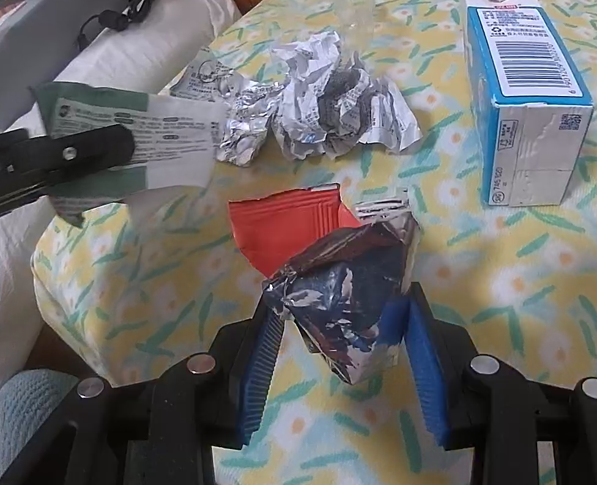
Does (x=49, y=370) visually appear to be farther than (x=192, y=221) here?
Yes

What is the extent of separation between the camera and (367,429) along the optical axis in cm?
13.4

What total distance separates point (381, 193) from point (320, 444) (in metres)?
0.121

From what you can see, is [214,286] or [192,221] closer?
[214,286]

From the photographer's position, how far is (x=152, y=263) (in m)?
0.211

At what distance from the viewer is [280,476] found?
134 millimetres

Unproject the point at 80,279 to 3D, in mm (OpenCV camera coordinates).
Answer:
(-149, 29, 226)

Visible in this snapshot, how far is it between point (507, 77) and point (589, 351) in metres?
0.113

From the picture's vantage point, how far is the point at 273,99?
21.7 cm

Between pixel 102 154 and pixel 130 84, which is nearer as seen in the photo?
pixel 102 154

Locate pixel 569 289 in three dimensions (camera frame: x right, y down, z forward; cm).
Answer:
(11.2, 2.3, 12.8)

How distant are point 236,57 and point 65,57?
240 millimetres

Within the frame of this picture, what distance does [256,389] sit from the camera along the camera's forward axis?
83 millimetres

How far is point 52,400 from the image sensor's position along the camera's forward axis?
25.9cm

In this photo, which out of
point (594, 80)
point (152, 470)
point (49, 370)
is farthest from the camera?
point (49, 370)

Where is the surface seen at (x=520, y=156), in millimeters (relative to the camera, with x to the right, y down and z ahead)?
(86, -32, 126)

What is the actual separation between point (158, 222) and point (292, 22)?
0.219 meters

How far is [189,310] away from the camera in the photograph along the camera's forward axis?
0.187 m

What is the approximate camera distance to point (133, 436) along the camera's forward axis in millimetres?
69

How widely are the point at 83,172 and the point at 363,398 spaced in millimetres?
148

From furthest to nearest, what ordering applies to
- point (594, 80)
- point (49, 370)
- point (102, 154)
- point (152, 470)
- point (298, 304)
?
point (49, 370), point (594, 80), point (102, 154), point (298, 304), point (152, 470)

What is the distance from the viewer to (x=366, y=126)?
18.5 centimetres

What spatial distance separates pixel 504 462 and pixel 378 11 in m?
0.328
